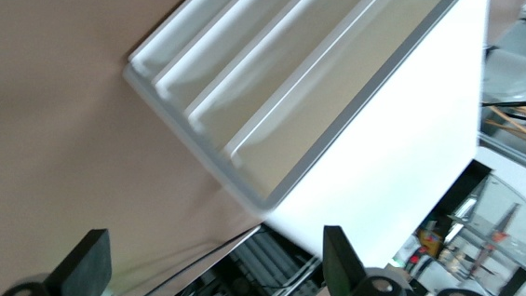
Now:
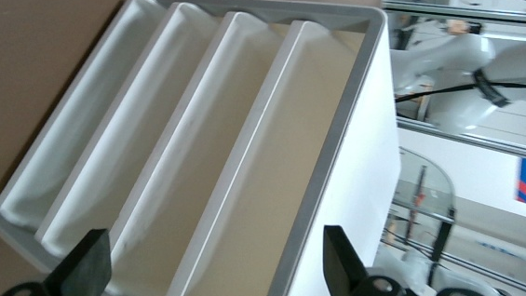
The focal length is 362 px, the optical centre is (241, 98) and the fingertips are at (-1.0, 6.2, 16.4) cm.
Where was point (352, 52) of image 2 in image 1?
out of view
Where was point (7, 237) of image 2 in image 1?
[133, 80]
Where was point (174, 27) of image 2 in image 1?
out of view
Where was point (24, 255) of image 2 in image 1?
[142, 97]
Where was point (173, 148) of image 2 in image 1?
[268, 45]
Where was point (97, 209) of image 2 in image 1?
[197, 82]
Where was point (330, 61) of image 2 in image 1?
[423, 2]
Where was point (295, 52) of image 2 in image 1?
out of view
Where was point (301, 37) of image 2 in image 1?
out of view
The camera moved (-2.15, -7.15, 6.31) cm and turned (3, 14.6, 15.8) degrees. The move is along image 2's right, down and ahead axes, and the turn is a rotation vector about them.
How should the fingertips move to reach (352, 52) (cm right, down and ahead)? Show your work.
Same point in image 1: out of view, so can't triangulate
Depth ≈ 31.0 cm
Right of the camera = (x - centre x) · depth / focal length = (352 - 241) · 31.0 / 362 = 9.5 cm
Down from the camera = (y - centre y) · depth / focal length = (52 - 98) · 31.0 / 362 = -3.9 cm
From the fingertips = (right, down, depth) - fingertips = (9.5, -3.9, 31.0) - (-1.0, 6.2, 16.4) = (10.5, -10.1, 14.6) cm
Between the fingers? no
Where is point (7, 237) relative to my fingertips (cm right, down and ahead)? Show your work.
Same point in image 1: (133, 80)
Lens distortion: small
Corrected for the turn = (133, 80) rotated by (-3, -14.6, -15.8) degrees = (24, 145)
Shift in y = 145 - 237 = -92 px
Pixels from centre = 145 - 98 = 47 px
Depth = (focal length · move down - pixels from centre · move ahead) / shift = (362 · (-7.15) - 47 · 6.31) / (-92) = (-2588.3 - 296.57) / (-92) = -2884.87 / (-92) = 31.4 cm
Right of the camera ≈ -20.5 cm
Down from the camera ≈ 12.3 cm
From the fingertips = (right, down, depth) - fingertips = (-20.5, 12.3, 31.4) - (-1.0, 6.2, 16.4) = (-19.5, 6.1, 15.0) cm
Between the fingers? no
